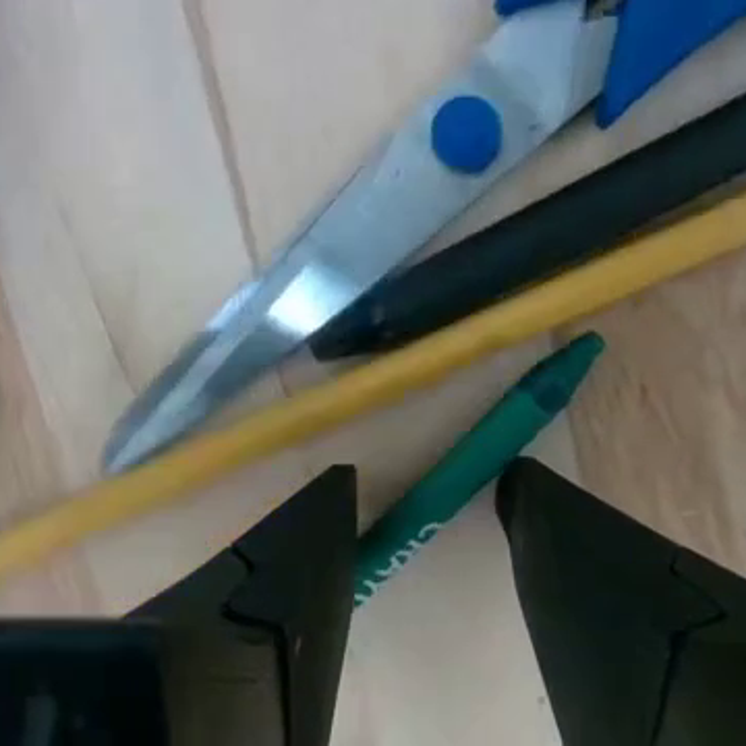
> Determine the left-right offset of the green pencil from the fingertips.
0.4 centimeters to the right
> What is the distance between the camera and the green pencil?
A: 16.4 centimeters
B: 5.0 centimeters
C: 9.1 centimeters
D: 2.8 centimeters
C: 9.1 centimeters
